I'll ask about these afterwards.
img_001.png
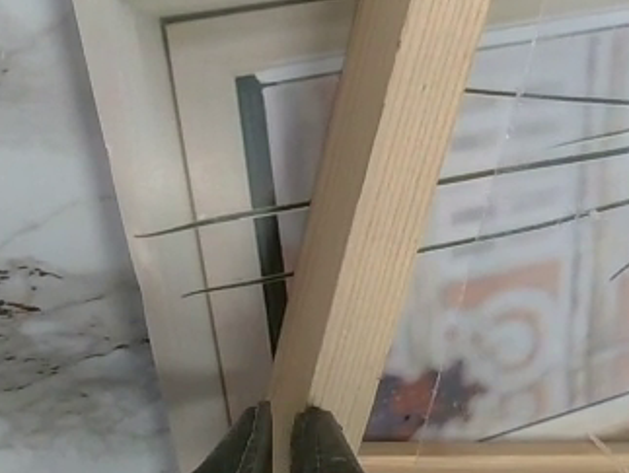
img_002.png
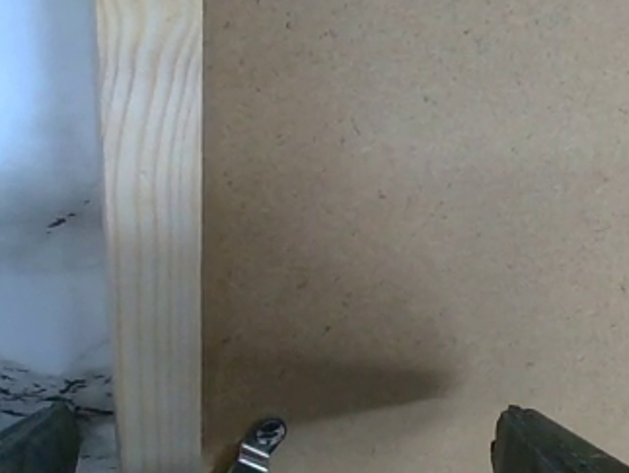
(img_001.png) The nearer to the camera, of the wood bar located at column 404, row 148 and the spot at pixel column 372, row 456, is the wood bar located at column 404, row 148.
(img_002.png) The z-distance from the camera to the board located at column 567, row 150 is 6.2 in.
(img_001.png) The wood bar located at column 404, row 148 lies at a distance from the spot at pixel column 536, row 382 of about 3.5 in.
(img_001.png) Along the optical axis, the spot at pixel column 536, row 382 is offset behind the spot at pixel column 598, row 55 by 1.0 in.
